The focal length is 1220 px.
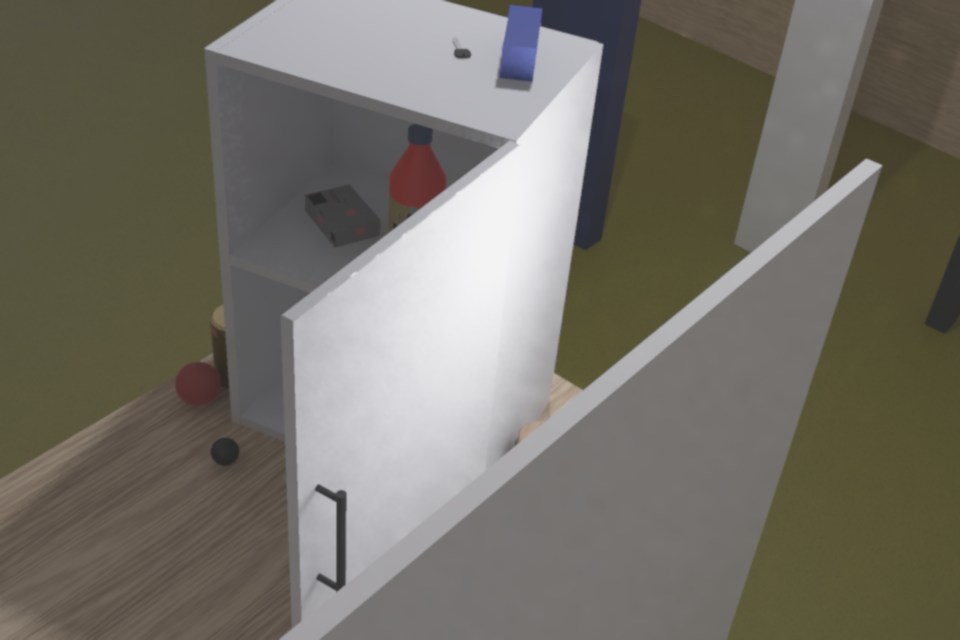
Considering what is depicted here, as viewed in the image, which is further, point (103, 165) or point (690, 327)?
point (103, 165)

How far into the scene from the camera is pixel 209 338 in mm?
3237

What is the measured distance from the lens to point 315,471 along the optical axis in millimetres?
1187

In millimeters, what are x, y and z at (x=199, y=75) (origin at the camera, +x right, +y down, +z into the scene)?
(-1003, -874, 4349)

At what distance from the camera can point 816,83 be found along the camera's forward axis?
333.2 centimetres

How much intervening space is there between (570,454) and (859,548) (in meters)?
1.994

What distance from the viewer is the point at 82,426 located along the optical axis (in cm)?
294.8

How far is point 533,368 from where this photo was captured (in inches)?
67.17

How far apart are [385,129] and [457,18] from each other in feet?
0.790

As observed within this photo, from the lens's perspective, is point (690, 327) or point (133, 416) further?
point (133, 416)

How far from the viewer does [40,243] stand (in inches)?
138.05

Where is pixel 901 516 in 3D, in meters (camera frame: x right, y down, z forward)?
(1.011, 0.471, 2.918)

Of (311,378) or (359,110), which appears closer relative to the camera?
(311,378)

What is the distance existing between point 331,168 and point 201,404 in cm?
39.6

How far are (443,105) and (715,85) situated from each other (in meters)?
3.426

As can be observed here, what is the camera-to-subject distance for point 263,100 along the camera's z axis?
1.545 meters

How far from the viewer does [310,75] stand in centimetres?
138.2

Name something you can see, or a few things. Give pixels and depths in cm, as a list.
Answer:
- box (342, 215): 163.4 cm
